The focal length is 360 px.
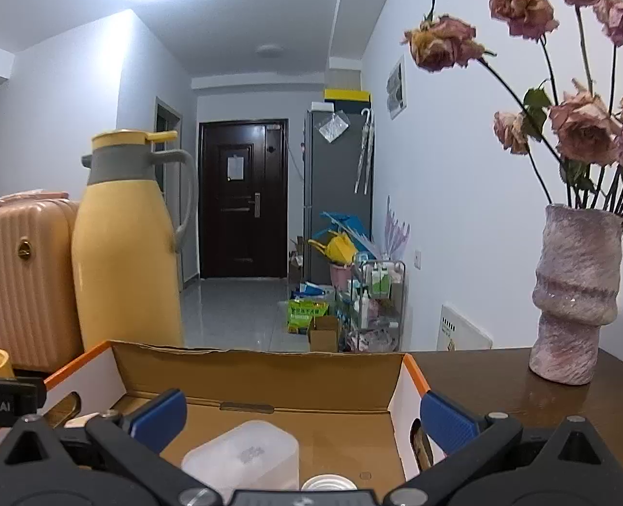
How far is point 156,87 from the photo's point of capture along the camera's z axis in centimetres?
308.8

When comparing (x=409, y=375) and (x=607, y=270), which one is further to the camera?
(x=607, y=270)

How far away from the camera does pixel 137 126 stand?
2763 millimetres

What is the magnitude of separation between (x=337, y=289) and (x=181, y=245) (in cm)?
230.9

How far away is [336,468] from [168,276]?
0.294 meters

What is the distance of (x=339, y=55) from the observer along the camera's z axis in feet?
10.964

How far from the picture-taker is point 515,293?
907 mm

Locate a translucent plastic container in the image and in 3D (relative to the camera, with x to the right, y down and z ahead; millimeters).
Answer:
(243, 456), at (-36, 105, 164)

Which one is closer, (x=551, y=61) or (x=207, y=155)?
(x=551, y=61)

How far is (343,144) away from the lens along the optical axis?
2.903 m

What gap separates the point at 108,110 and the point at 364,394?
2.859 m

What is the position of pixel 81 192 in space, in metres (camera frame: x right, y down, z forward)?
(-1.768, -0.534, 2.371)

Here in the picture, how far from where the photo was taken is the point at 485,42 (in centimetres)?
98.2

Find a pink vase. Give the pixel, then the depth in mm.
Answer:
[577,297], 367 mm

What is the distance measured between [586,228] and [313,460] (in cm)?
41.6

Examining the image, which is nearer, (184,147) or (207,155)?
(184,147)

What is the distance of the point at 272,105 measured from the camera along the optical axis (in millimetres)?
4446

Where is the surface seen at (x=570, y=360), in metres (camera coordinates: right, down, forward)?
(0.355, 0.131, 0.382)

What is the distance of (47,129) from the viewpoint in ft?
7.515

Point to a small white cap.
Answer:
(328,483)
